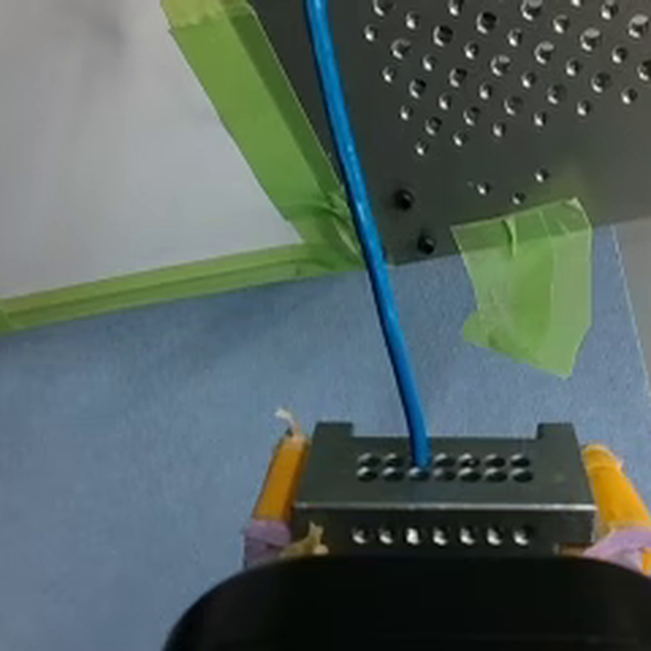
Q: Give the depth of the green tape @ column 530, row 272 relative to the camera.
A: ~17.0 inches.
